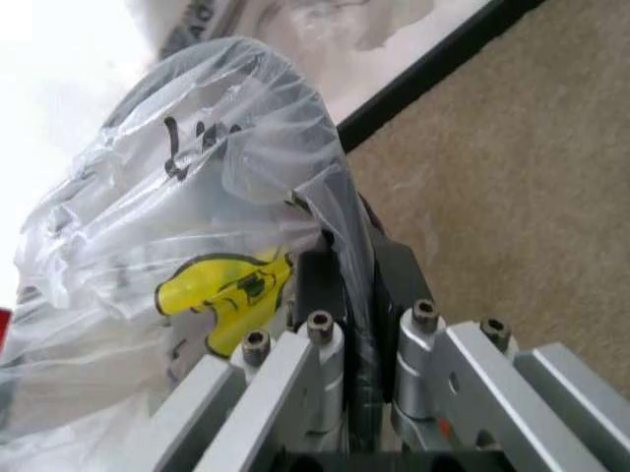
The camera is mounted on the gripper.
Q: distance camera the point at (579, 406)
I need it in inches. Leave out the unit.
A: 2.5
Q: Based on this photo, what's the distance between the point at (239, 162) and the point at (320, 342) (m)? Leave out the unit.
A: 0.061
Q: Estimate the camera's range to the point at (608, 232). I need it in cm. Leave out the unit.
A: 33.3
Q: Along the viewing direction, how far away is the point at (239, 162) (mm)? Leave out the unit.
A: 118
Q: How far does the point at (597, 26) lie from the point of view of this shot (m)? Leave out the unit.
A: 0.384
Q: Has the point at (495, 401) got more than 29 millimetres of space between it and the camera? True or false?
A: true
